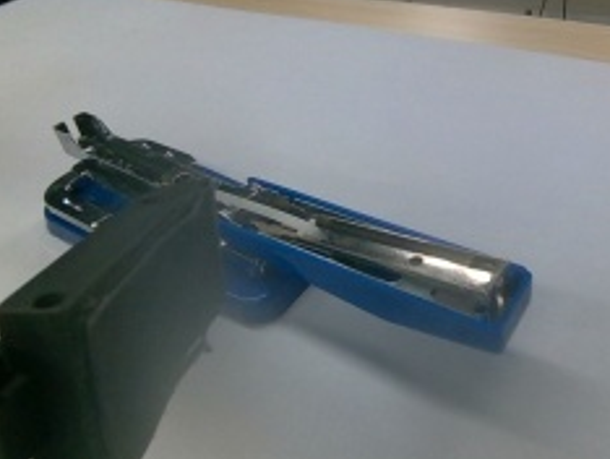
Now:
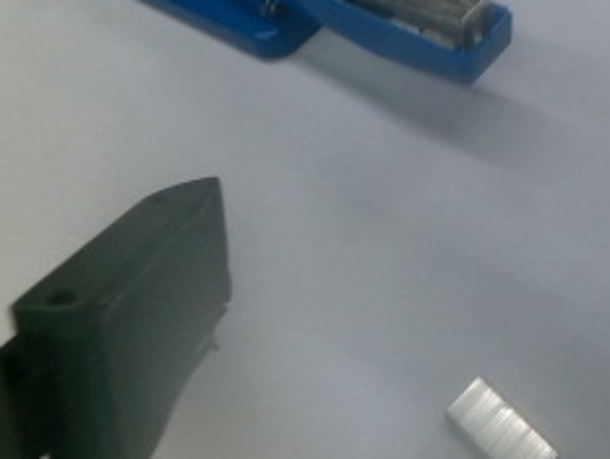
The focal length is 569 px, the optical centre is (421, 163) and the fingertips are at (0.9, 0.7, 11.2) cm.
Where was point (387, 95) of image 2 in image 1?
[390, 359]
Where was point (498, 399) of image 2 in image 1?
out of view
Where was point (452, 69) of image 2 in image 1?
[474, 335]
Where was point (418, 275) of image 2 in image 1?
out of view
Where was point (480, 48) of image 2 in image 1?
[506, 313]
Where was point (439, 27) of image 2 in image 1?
[454, 290]
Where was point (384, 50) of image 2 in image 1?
[392, 315]
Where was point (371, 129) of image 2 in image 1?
[379, 403]
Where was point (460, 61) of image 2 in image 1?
[484, 328]
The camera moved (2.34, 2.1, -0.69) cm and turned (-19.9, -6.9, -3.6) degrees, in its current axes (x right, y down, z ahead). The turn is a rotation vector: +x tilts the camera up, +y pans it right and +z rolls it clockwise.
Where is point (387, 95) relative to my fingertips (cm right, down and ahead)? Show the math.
Same point in image 1: (390, 359)
Lens distortion: small
Corrected for the turn = (390, 359) rotated by (19.9, 6.9, 3.6) degrees = (454, 154)
Shift in x = 454 - 387 = 67 px
Pixels from centre = 454 - 421 = 33 px
Depth = (focal length * move right - pixels from centre * move ahead) / shift = (569 * 2.34 - 33 * (-0.69)) / 67 = (1331.46 - (-22.77)) / 67 = 1354.23 / 67 = 20.2 cm
Right of the camera = (x - centre x) * depth / focal length = (387 - 421) * 20.2 / 569 = -1.2 cm
Down from the camera = (y - centre y) * depth / focal length = (95 - 163) * 20.2 / 569 = -2.4 cm
Offset = (right, down, depth) - fingertips = (-1.2, -2.4, 20.2) - (0.9, 0.7, 11.2) = (-2.1, -3.1, 9.0) cm
Between the fingers? no
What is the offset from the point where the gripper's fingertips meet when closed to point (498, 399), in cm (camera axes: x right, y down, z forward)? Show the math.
Same point in image 1: out of view, so can't triangulate
Depth: about 13.8 cm
Right of the camera = (x - centre x) * depth / focal length = (498 - 421) * 13.8 / 569 = 1.9 cm
Down from the camera = (y - centre y) * depth / focal length = (399 - 163) * 13.8 / 569 = 5.7 cm
Offset = (right, down, depth) - fingertips = (1.9, 5.7, 13.8) - (0.9, 0.7, 11.2) = (1.0, 5.0, 2.6) cm
Between the fingers? no
